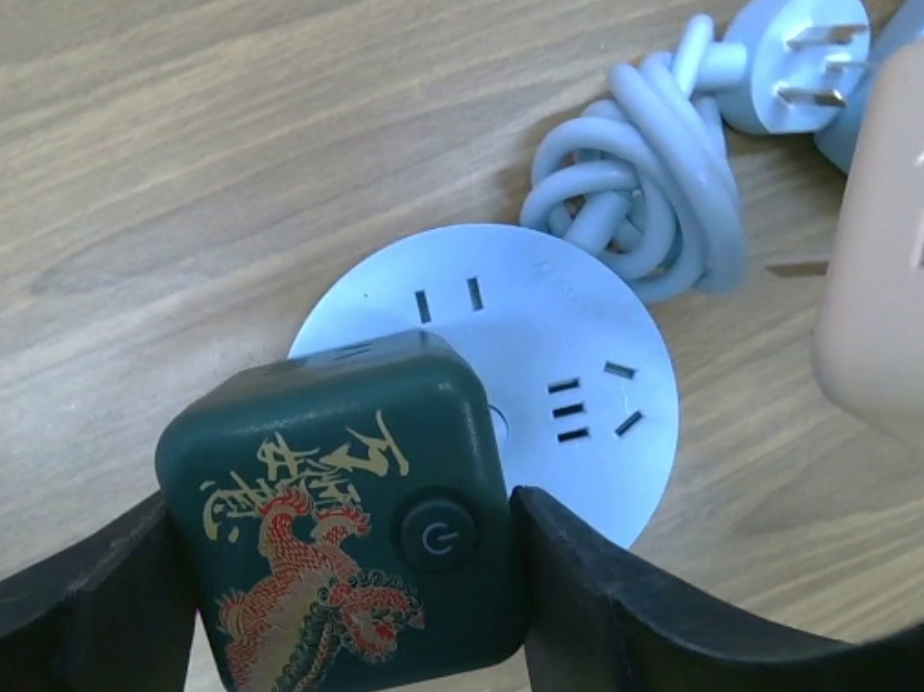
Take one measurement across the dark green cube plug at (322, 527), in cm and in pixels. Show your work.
Actual size ≈ 5.3 cm
Edges: (192, 558), (504, 485)
Apparent size = √((504 - 192)² + (558 - 485)²) = 320 px
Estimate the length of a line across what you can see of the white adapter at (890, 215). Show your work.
Actual size ≈ 5.4 cm
Edges: (890, 59), (890, 430)
Apparent size = 430 - 59 = 371 px
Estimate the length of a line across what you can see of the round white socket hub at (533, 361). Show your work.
Actual size ≈ 8.9 cm
Edges: (367, 261), (675, 448)
Apparent size = √((675 - 367)² + (448 - 261)²) = 360 px
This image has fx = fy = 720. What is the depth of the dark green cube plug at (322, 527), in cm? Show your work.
Depth = focal length × actual size / apparent size = 720 × 5.3 / 320 = 11.9 cm
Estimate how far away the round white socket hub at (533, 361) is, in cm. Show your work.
Depth = focal length × actual size / apparent size = 720 × 8.9 / 360 = 17.8 cm
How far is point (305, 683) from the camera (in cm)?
12.2
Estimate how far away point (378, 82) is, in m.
0.194
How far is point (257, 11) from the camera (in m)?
0.188
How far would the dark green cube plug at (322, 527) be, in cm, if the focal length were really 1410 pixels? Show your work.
Depth = focal length × actual size / apparent size = 1410 × 5.3 / 320 = 23.4 cm
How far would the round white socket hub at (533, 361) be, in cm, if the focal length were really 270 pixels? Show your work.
Depth = focal length × actual size / apparent size = 270 × 8.9 / 360 = 6.7 cm
